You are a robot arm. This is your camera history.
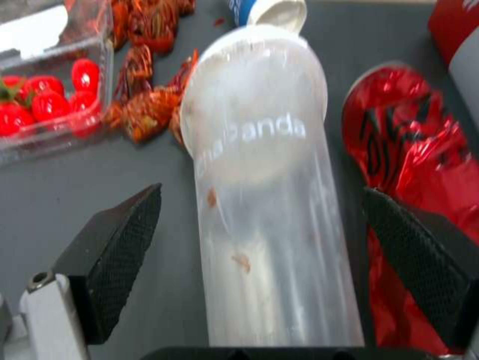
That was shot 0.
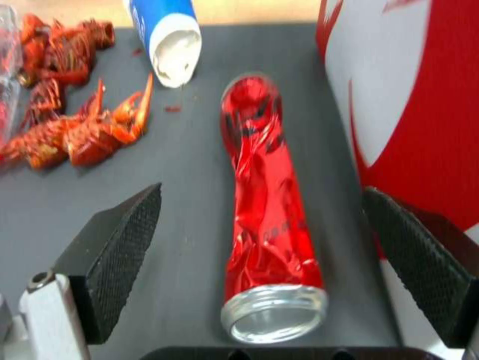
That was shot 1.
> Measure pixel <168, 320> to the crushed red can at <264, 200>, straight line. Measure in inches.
3.3 inches
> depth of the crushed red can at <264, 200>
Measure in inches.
5.1 inches
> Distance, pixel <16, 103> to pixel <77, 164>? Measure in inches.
4.1 inches
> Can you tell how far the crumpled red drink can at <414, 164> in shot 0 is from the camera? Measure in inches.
4.9 inches
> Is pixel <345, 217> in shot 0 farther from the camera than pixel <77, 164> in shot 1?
nope
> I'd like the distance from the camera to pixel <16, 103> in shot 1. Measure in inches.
9.7 inches
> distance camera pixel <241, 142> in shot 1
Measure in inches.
6.2 inches
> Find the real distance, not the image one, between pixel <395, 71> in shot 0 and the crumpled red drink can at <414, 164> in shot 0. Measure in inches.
2.2 inches
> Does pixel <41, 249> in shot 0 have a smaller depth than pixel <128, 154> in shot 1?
yep
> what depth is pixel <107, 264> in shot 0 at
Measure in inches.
3.0 inches
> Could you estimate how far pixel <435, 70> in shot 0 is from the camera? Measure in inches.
9.4 inches
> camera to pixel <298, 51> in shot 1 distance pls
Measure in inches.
12.4 inches
